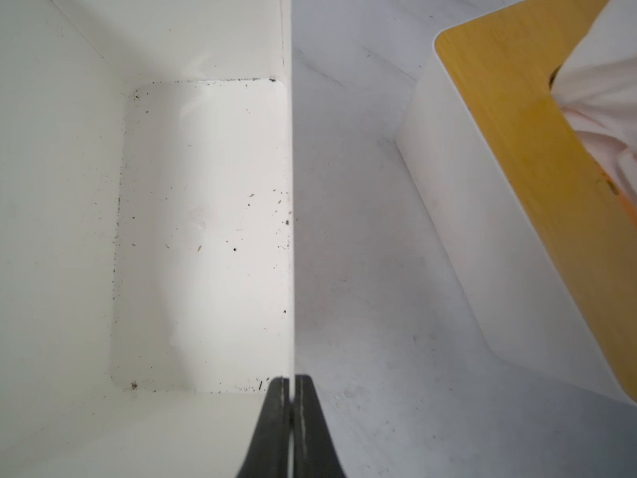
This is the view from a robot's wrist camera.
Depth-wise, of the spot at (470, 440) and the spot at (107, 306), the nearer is the spot at (107, 306).
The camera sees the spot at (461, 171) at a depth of 18.9 centimeters.
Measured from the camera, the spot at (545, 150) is 16.1 centimeters away.
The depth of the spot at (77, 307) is 15.1 centimeters.
